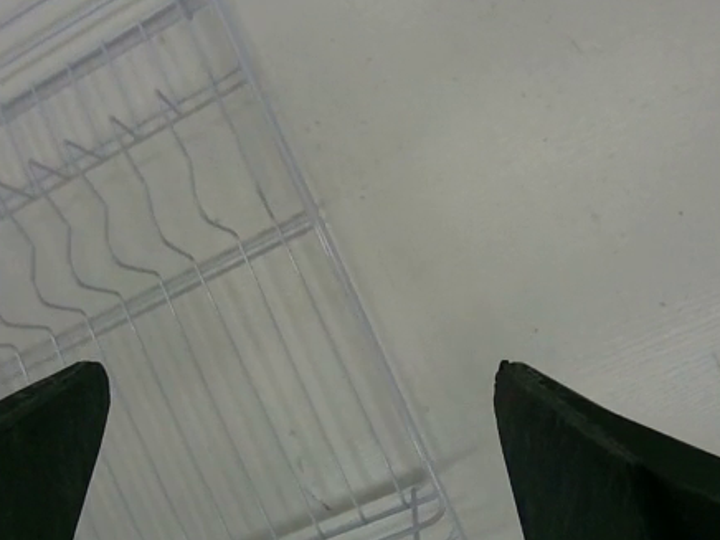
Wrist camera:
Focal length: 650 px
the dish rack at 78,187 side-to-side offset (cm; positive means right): -16.7
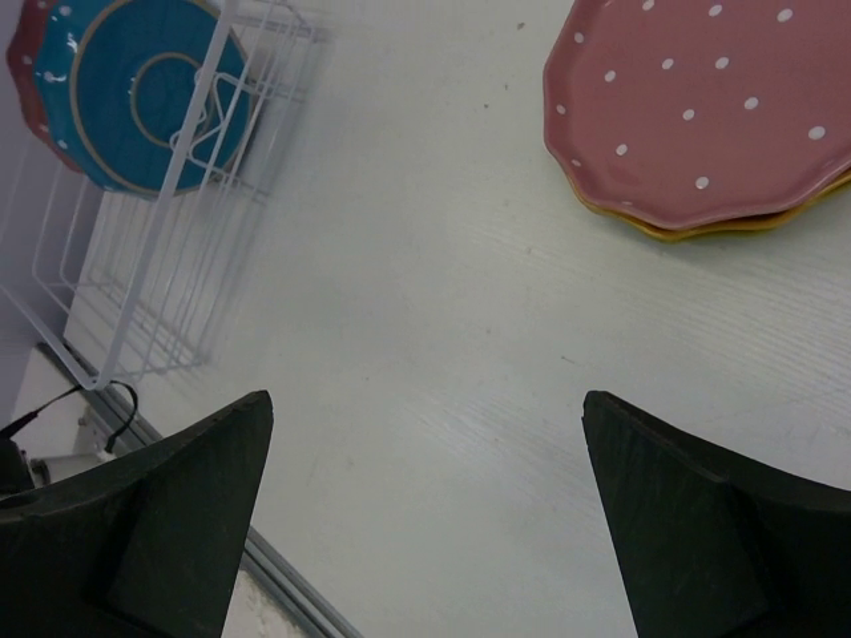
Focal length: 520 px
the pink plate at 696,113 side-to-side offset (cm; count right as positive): 14.1
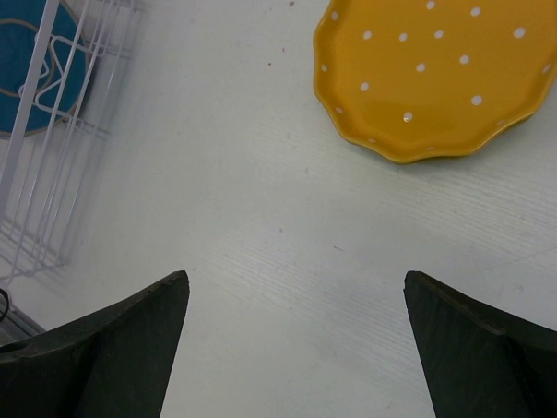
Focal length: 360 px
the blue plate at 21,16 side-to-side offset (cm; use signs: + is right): -29.0
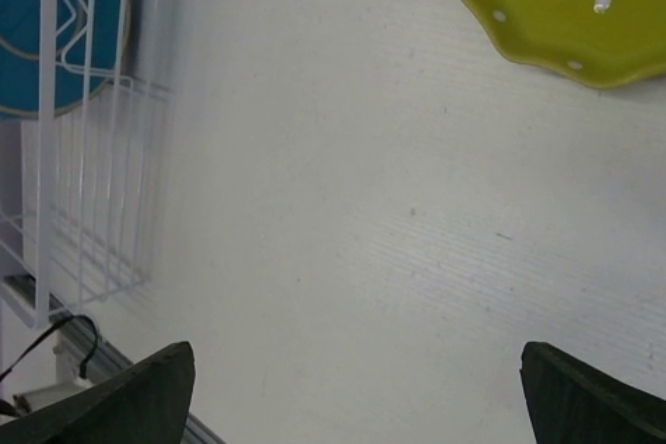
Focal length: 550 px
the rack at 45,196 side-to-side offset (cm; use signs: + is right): -24.8
